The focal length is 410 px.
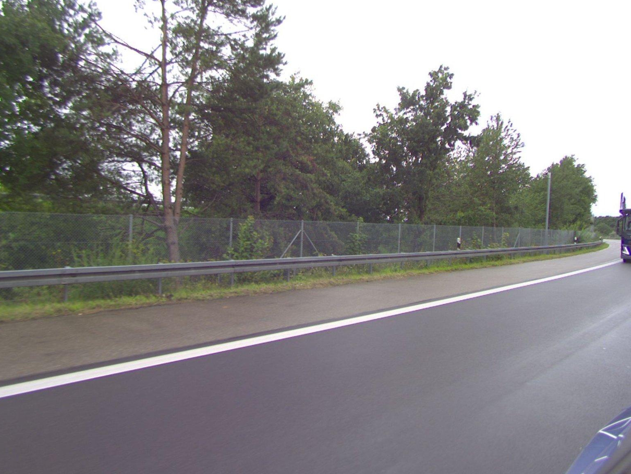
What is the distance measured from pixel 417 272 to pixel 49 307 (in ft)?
39.3

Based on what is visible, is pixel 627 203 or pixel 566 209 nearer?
pixel 627 203

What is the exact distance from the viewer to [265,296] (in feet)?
31.6

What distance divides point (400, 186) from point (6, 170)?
18733 millimetres

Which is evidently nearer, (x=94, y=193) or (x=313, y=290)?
(x=313, y=290)

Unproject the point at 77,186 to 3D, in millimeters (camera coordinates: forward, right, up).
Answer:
(11857, -7256, 1476)

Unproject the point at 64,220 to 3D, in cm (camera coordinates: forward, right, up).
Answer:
(1335, -862, 54)

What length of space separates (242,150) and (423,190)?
13573mm

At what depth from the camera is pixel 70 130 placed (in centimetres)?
1147

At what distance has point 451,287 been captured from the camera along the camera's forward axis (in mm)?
11782

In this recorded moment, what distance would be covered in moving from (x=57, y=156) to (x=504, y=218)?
35.5 meters

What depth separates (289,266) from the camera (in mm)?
11648

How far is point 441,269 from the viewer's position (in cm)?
1680

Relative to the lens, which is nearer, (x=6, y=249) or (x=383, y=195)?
(x=6, y=249)

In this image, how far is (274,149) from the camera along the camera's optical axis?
50.3ft

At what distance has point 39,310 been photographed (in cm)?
713

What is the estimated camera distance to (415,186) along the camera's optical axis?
24.6m

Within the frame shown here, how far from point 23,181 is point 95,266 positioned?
492cm

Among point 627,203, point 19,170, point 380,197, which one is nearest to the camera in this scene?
point 19,170

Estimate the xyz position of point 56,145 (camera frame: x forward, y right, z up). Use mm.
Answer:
(10915, -7321, 2466)

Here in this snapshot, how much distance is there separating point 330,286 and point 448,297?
126 inches

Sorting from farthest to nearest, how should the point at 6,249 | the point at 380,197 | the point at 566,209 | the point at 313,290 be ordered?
the point at 566,209 > the point at 380,197 > the point at 6,249 > the point at 313,290

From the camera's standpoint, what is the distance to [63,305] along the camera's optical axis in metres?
7.44
